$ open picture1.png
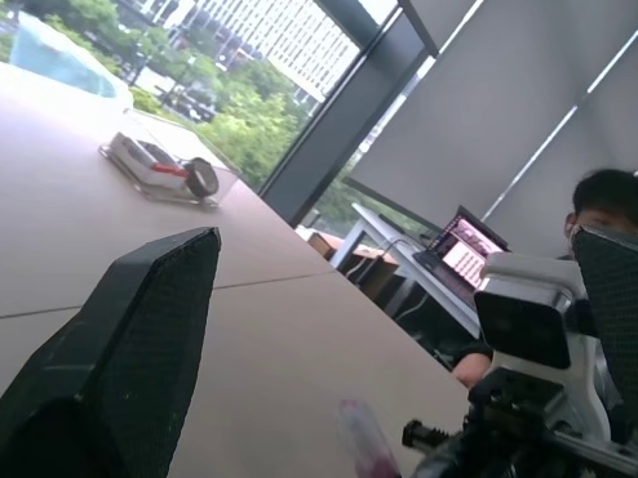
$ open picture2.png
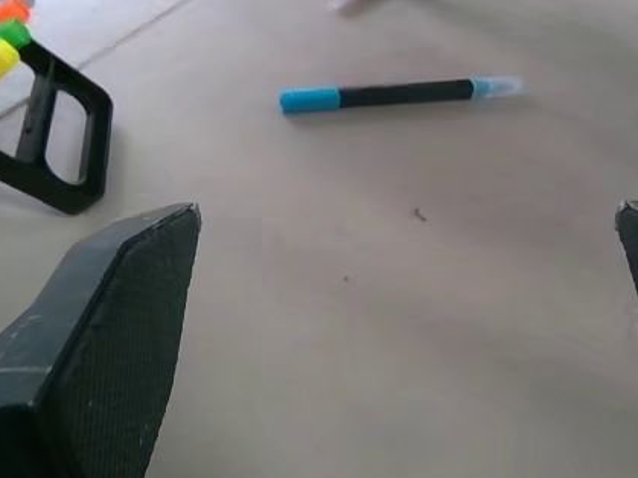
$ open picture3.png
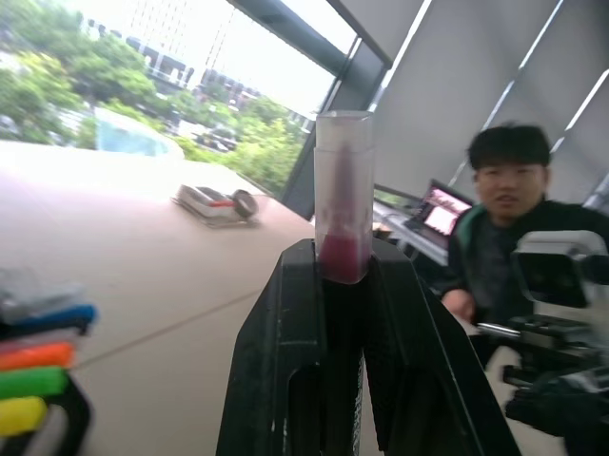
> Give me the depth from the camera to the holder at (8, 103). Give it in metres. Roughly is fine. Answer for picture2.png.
0.30 metres
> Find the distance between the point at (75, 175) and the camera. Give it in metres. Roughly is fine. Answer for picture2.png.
0.27 metres
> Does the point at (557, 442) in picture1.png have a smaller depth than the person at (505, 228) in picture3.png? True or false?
true
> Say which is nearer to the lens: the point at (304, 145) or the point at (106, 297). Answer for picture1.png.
the point at (106, 297)
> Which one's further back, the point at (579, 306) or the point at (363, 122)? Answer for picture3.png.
the point at (579, 306)
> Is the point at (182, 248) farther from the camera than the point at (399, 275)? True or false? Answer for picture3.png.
true
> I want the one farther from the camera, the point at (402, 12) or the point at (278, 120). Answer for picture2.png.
the point at (402, 12)
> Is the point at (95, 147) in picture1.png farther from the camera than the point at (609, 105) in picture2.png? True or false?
true
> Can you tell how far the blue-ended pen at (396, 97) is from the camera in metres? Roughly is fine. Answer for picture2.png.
0.32 metres
